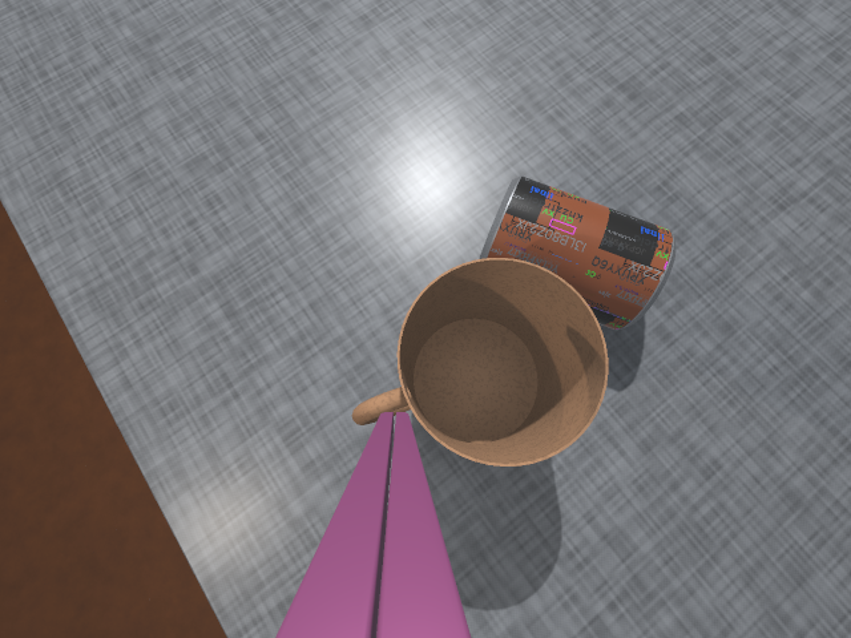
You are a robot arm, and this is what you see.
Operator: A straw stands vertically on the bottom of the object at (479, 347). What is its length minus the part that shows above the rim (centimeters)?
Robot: 11.2 cm
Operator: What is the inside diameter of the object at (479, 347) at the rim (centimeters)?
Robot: 9.2 cm
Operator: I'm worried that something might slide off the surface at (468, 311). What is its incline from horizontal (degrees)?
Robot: 89°
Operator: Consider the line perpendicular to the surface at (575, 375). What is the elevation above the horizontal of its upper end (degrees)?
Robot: 0°
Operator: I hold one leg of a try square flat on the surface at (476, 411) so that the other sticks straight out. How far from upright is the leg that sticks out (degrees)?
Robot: 0°
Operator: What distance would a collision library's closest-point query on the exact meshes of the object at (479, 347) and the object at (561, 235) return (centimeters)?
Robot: 1.9 cm
